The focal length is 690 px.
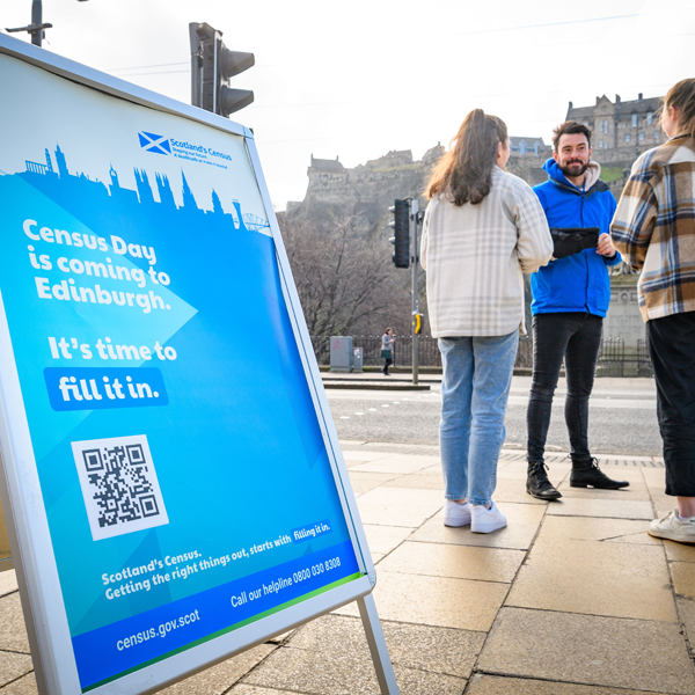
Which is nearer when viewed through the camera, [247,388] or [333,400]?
[247,388]

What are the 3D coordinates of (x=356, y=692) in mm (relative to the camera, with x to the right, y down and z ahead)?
(22, 884, 1778)

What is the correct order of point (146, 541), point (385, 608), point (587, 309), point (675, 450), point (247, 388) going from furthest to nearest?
1. point (587, 309)
2. point (675, 450)
3. point (385, 608)
4. point (247, 388)
5. point (146, 541)

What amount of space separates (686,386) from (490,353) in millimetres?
877

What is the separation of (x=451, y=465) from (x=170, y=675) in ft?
7.64

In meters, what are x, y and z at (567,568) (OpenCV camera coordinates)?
(0.87, 0.88, 2.76)

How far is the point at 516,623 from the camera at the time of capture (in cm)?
219

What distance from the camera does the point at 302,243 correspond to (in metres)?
36.2

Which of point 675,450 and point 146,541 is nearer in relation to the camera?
point 146,541

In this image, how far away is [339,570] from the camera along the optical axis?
5.44ft

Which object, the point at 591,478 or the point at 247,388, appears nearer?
the point at 247,388

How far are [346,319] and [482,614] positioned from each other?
35525 mm

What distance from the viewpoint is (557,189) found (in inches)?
172

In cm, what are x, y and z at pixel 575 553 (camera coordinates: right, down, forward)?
(97, 88, 297)

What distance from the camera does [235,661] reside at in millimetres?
1992

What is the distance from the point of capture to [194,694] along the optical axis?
1799 millimetres

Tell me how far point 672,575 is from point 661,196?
166 cm

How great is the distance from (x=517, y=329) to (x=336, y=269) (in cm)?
3344

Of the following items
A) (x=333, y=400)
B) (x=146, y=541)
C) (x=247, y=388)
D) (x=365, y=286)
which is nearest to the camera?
(x=146, y=541)

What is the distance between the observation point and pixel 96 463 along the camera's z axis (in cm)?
128

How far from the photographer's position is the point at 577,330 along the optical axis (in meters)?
4.23

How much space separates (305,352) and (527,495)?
2857 millimetres

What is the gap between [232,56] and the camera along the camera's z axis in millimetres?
5211
